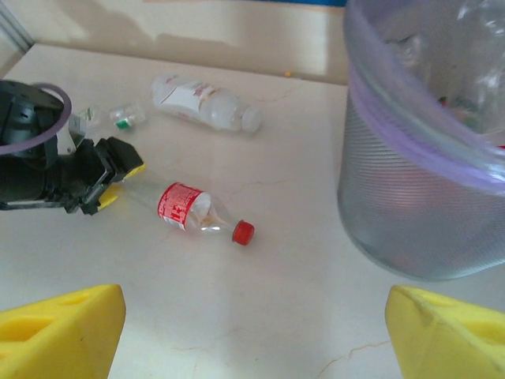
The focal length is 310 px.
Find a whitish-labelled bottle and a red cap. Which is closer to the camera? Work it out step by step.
Whitish-labelled bottle: pixel (203, 101), depth ≈ 49.5 cm
Red cap: pixel (243, 231), depth ≈ 41.3 cm
Depths: 41.3 < 49.5
Closer: red cap
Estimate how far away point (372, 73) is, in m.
0.19
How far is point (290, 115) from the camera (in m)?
0.54
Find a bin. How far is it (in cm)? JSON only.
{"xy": [410, 181], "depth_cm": 22.3}
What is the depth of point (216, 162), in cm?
51.1
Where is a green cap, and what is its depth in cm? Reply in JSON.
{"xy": [123, 121], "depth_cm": 53.8}
